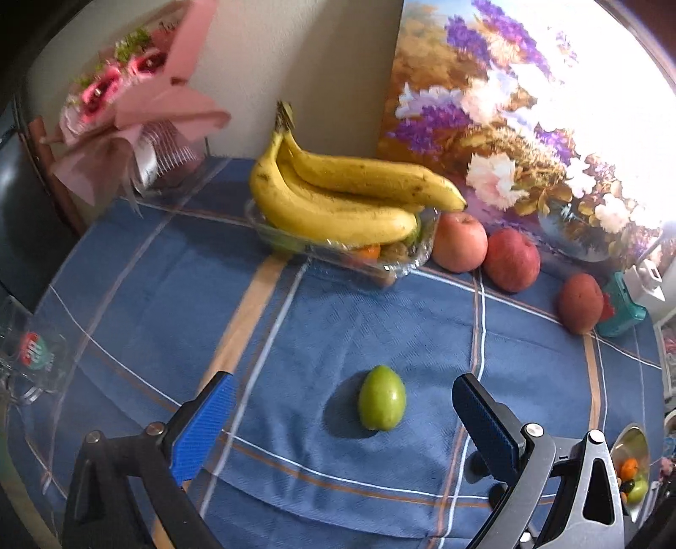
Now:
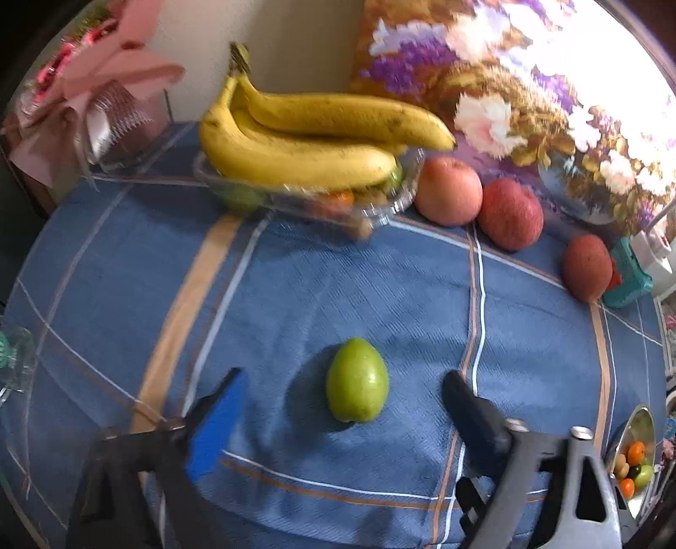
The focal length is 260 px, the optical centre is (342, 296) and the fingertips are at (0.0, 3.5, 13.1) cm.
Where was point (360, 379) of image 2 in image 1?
[385, 396]
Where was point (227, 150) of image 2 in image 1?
[277, 204]
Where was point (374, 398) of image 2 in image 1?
[395, 411]
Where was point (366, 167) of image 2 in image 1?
[393, 228]
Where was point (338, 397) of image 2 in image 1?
[367, 410]
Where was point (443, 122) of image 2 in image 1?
[456, 185]
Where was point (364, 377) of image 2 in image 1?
[388, 394]
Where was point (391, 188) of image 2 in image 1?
[412, 243]
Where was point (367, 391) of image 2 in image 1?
[390, 405]
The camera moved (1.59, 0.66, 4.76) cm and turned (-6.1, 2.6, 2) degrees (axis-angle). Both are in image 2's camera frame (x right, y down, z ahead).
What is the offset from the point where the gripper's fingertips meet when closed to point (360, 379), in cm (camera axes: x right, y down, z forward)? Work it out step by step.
Same point in image 1: (385, 396)
Lens distortion: too large to triangulate
Depth ≈ 13.8 cm
Right of the camera ≈ 1.0 cm
Down from the camera ≈ 4.6 cm
Offset = (right, down, depth) - fingertips = (1.0, 4.6, 13.8) - (0.0, 3.5, 13.1) = (1.0, 1.1, 0.7) cm
Between the fingers? maybe
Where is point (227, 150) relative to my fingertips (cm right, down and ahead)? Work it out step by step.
Same point in image 1: (277, 204)
Lens distortion: too large to triangulate
Depth ≈ 16.2 cm
Right of the camera ≈ -8.7 cm
Down from the camera ≈ -11.2 cm
Offset = (right, down, depth) - fingertips = (-8.7, -11.2, 16.2) - (0.0, 3.5, 13.1) = (-8.7, -14.7, 3.1) cm
Between the fingers? no
